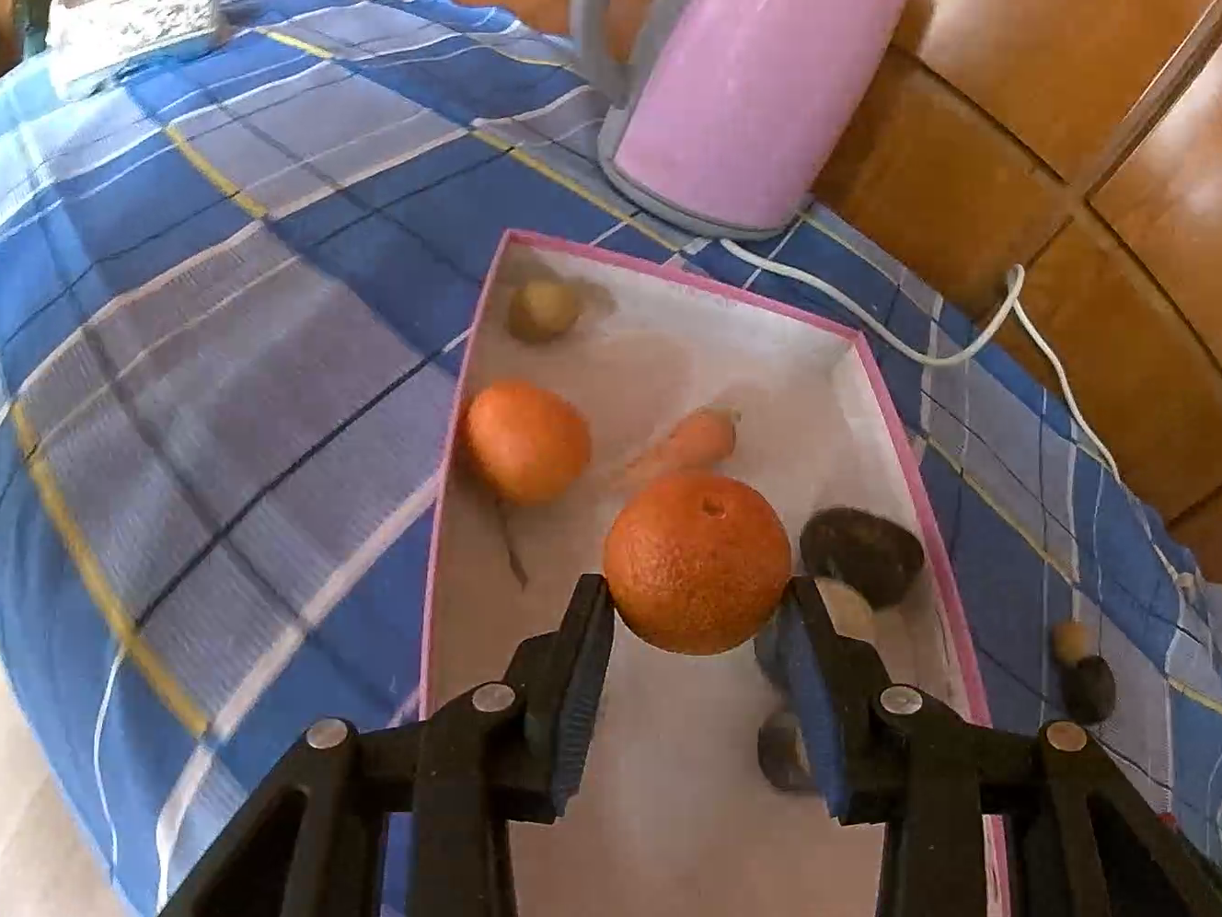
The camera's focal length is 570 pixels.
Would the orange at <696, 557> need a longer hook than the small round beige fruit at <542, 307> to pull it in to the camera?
no
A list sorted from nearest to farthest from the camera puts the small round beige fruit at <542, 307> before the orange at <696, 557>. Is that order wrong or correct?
wrong
